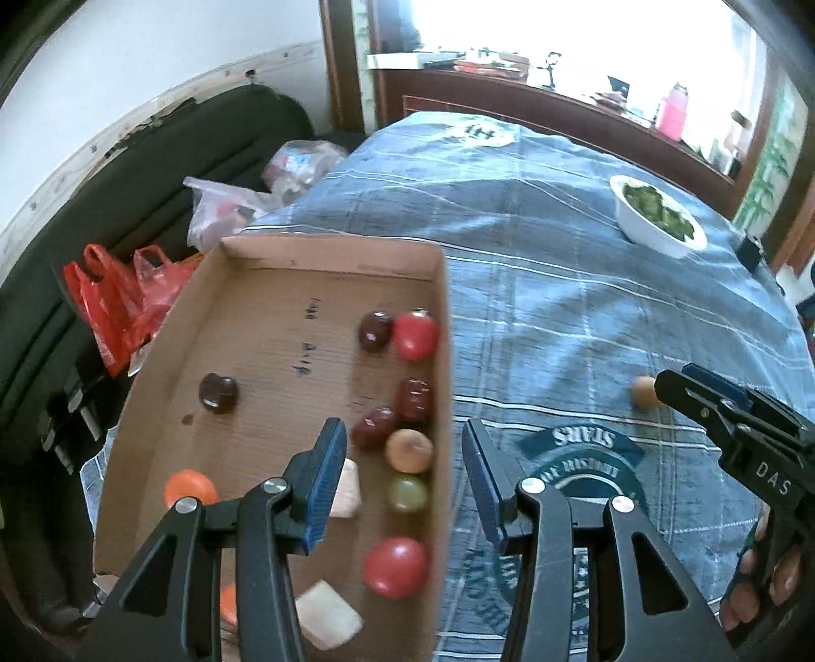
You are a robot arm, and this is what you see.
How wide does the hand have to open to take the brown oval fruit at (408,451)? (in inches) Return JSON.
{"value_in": 1.0}
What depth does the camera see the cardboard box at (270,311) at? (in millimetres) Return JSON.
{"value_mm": 238}
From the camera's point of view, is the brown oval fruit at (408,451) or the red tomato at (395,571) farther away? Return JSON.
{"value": "brown oval fruit"}
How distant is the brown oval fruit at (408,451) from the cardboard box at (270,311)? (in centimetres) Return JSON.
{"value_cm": 15.8}
